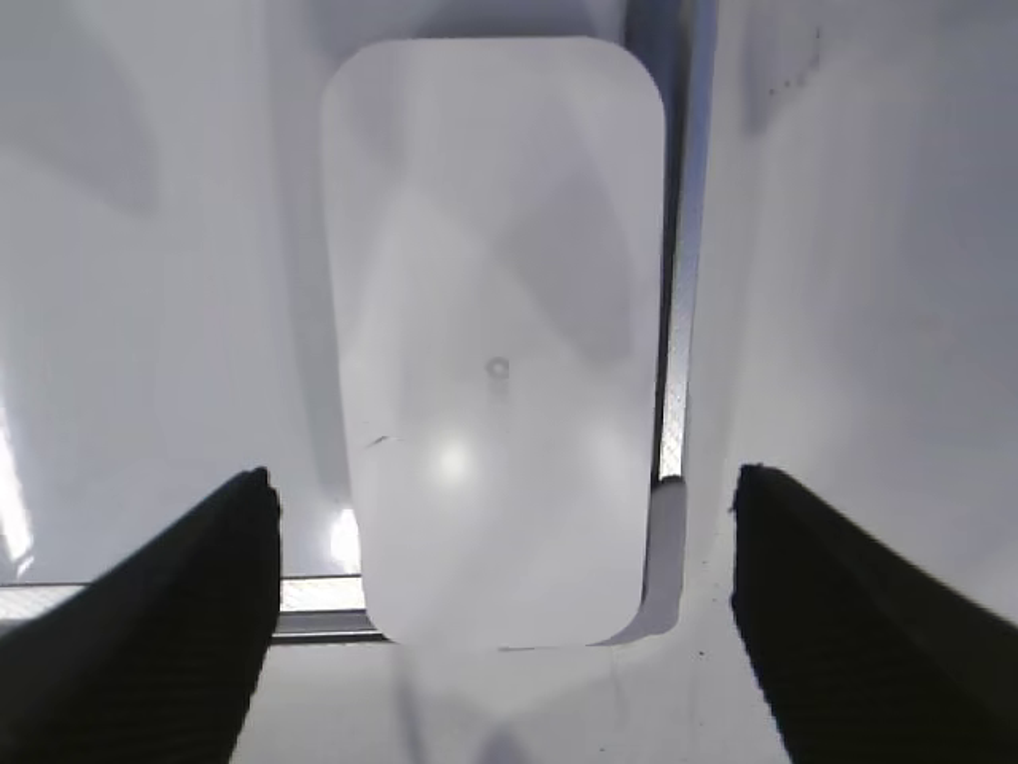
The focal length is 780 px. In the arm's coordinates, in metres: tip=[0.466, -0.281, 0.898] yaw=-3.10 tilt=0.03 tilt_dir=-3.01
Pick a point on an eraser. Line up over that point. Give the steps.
Eraser: at (497, 335)
Spot straight below the gripper: (494, 400)
Error right in the image ≈ 0.001 m
Error up in the image ≈ 0.014 m
Image right, in the arm's axes = (cos(yaw), sin(yaw)) = (cos(-3.10), sin(-3.10)) = (-0.999, -0.042)
Image up, in the arm's axes = (-sin(yaw), cos(yaw)) = (0.042, -0.999)
Move = error right × image right + error up × image up = 0.001 × (-0.999, -0.042) + 0.014 × (0.042, -0.999) = (0.000, -0.014) m
New position = tip + move = (0.466, -0.281) + (0.000, -0.014) = (0.466, -0.295) m
Length of the move = √(0.000² + (-0.014)²) = 0.014 m
Already lined up (within 0.02 m)? 0.014 < 0.02, so yes
